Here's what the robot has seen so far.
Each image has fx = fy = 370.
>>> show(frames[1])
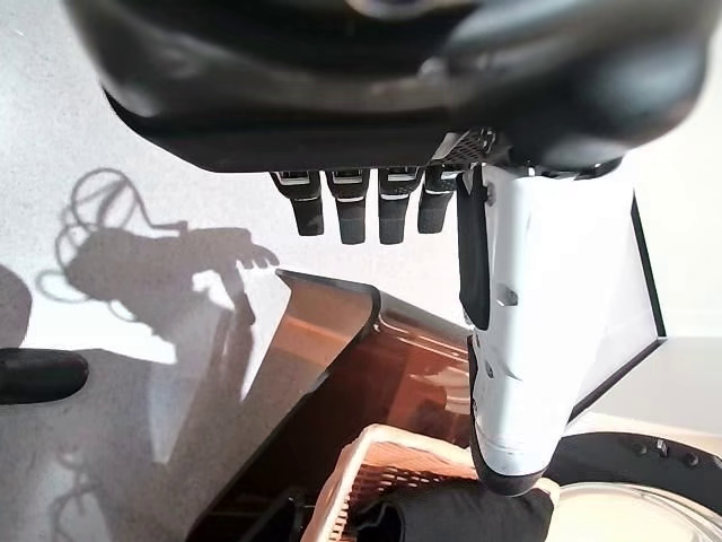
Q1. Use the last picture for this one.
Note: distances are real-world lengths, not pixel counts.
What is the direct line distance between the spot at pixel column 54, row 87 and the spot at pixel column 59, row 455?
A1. roughly 385 mm

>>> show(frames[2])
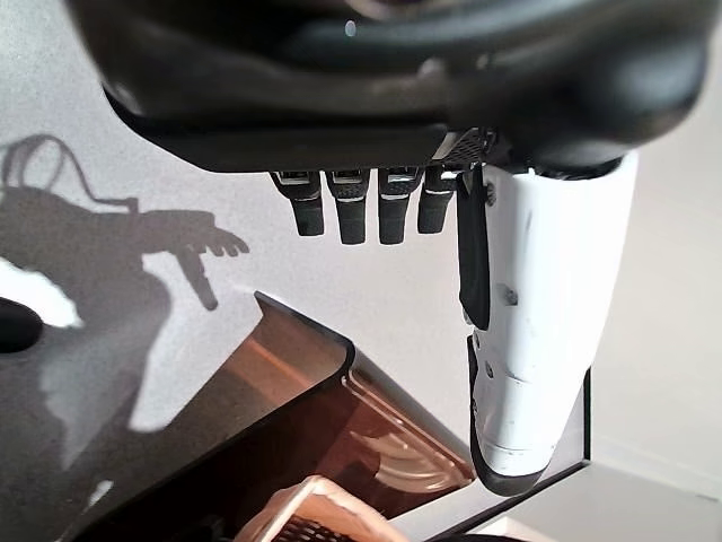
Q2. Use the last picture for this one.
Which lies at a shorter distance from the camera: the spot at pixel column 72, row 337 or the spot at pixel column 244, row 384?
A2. The spot at pixel column 72, row 337 is closer.

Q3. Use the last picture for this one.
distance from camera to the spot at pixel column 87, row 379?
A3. Maybe 392 mm.

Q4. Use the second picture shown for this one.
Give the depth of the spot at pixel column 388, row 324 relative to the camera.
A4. 614 mm from the camera.

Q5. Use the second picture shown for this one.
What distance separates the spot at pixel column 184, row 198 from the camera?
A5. Approximately 450 mm.

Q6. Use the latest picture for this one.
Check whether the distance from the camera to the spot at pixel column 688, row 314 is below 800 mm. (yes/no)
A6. no

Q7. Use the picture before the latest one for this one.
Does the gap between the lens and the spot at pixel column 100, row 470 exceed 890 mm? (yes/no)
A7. no

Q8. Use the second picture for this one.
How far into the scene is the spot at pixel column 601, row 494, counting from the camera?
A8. I'd say 935 mm.

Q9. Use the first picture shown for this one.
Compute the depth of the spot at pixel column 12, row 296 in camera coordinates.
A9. Depth: 358 mm.

